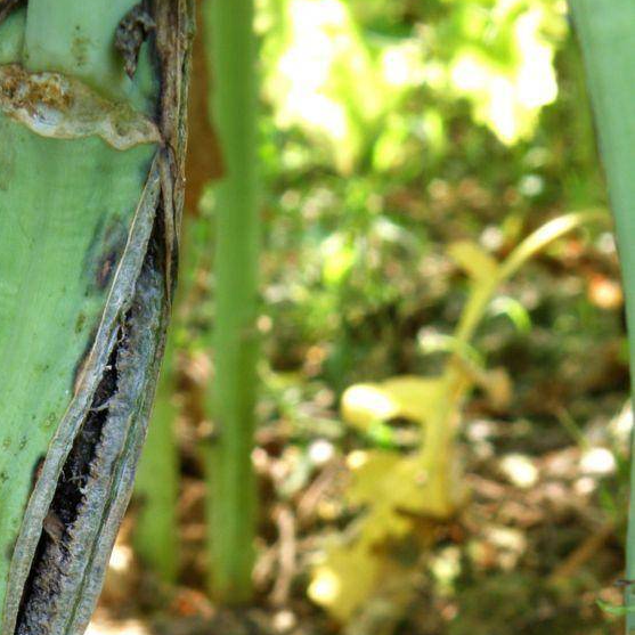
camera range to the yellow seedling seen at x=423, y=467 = 45.6 centimeters.
